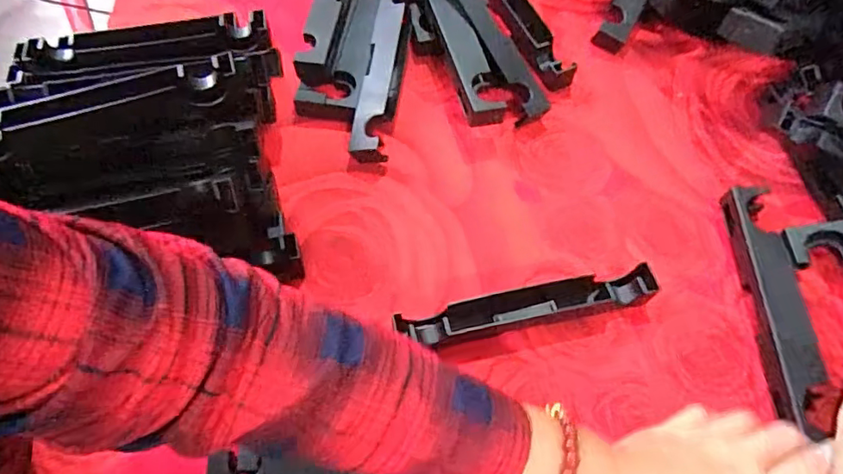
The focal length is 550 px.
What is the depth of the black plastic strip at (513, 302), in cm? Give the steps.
Edge pixels: (402, 334), (655, 278)
True size ≈ 19.3 cm
Size in pixels = sqrt((655 - 402)^2 + (334 - 278)^2) = 259 px
Distance from the camera = focal length * true size / size in pixels = 550 * 19.3 / 259 = 41.0 cm
